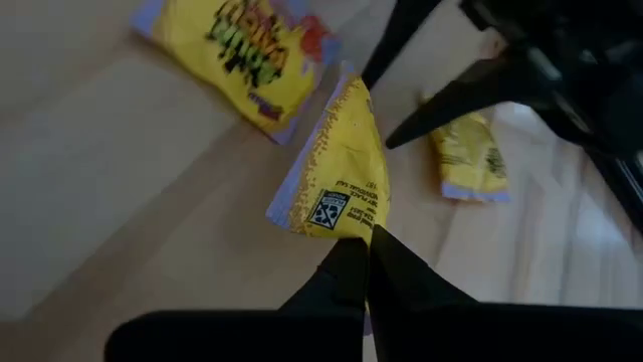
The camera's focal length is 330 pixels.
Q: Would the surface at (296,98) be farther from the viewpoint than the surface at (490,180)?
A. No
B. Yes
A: A
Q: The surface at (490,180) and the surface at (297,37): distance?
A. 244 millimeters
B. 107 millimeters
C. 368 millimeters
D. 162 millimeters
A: D
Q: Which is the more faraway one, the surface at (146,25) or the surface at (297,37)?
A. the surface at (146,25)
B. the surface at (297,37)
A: B
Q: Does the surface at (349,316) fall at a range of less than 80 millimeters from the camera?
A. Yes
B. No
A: A
